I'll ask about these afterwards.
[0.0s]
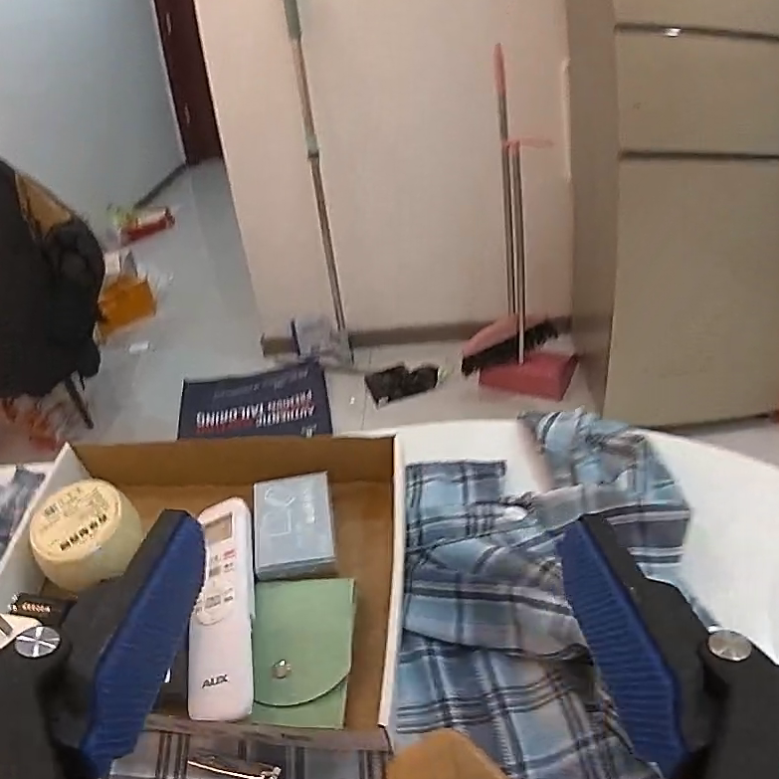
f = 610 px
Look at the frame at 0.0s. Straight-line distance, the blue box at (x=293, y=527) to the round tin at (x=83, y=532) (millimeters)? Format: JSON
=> {"answer_mm": 126}
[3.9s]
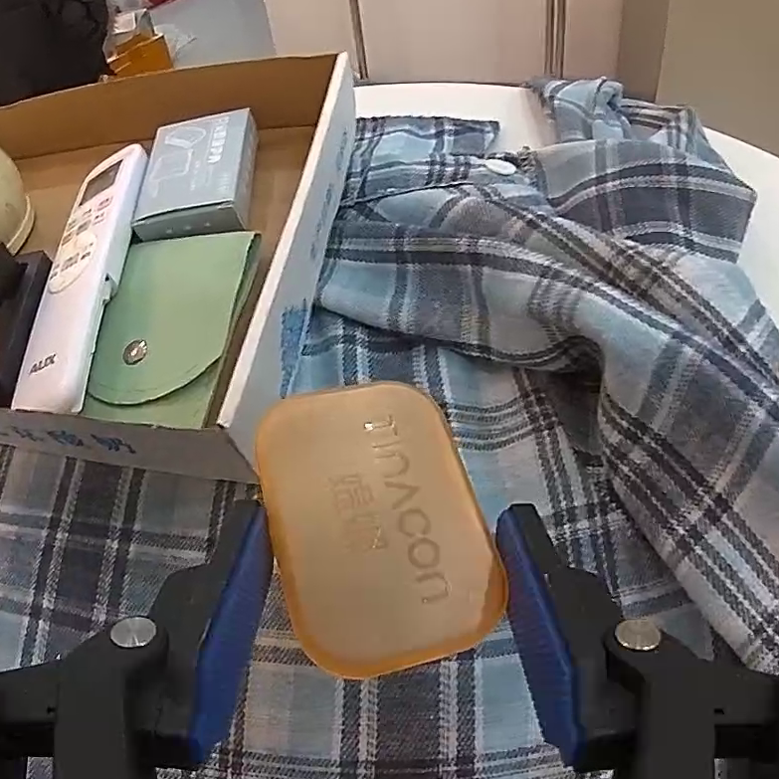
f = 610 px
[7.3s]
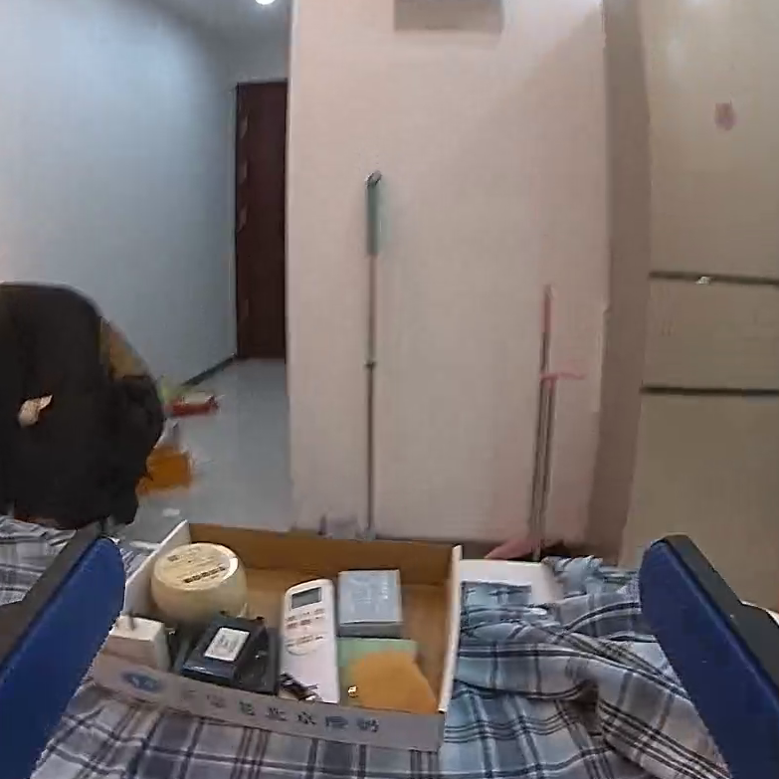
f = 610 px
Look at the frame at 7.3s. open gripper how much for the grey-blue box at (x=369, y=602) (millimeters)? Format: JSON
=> {"answer_mm": 48}
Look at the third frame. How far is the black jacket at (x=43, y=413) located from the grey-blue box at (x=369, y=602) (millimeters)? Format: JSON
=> {"answer_mm": 1323}
